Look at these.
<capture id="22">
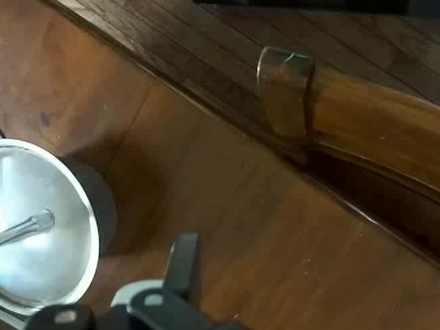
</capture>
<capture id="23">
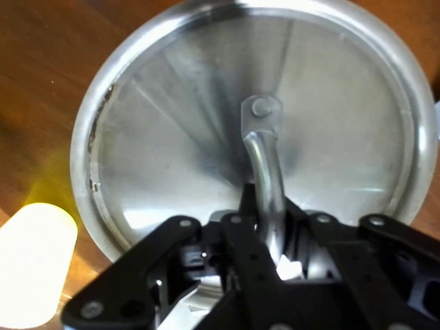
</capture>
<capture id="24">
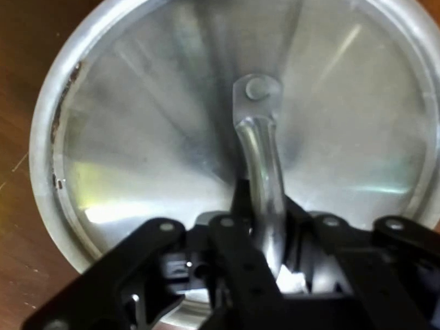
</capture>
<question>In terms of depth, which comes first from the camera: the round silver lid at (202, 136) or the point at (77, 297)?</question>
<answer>point at (77, 297)</answer>
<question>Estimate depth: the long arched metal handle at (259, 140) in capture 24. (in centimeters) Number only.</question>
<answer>15.8</answer>
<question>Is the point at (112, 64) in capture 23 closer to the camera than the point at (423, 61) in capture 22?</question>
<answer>yes</answer>
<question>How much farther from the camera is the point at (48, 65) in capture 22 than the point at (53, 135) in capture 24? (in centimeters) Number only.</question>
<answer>42.7</answer>
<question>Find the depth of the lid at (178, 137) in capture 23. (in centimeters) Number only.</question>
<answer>16.9</answer>
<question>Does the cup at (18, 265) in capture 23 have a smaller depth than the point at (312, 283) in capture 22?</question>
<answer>yes</answer>
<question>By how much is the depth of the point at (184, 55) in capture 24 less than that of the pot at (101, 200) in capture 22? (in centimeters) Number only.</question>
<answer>38.4</answer>
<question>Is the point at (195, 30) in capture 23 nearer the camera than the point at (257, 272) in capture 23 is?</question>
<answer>no</answer>
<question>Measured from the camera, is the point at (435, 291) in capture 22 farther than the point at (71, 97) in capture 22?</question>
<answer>no</answer>
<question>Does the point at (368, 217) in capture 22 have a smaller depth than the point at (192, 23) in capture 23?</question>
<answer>no</answer>
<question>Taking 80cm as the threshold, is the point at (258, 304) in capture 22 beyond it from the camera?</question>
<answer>no</answer>
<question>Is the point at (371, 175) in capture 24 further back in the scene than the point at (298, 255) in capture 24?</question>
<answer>yes</answer>
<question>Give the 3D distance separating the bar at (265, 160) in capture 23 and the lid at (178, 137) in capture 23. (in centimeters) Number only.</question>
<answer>4.6</answer>
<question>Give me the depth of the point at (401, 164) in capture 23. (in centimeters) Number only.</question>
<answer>18.0</answer>
